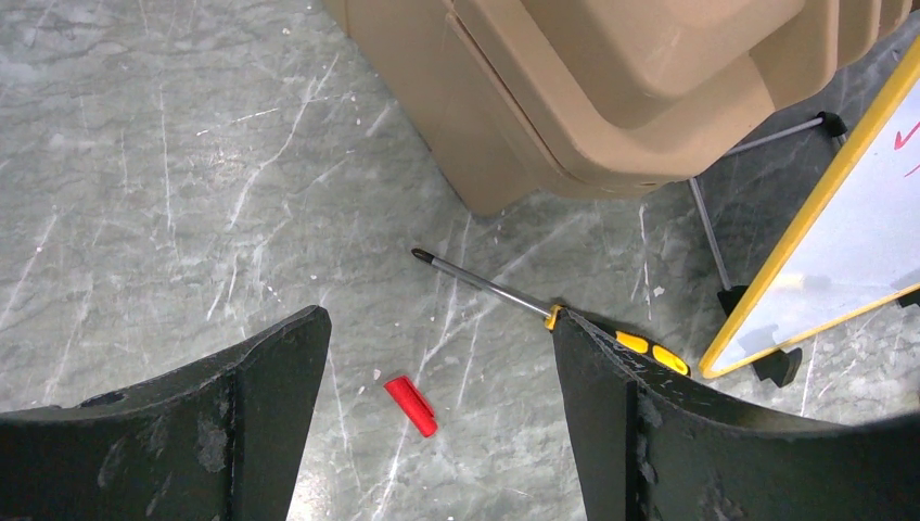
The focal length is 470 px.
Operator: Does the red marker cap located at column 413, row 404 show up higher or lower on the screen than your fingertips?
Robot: The red marker cap located at column 413, row 404 is lower in the camera image.
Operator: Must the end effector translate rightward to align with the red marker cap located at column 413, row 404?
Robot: no
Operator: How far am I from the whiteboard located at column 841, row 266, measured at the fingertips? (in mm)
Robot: That's about 247 mm.
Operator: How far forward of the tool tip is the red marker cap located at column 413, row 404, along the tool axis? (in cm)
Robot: About 3.3 cm.
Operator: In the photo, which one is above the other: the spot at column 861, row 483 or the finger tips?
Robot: In the photo, the finger tips are above the spot at column 861, row 483.
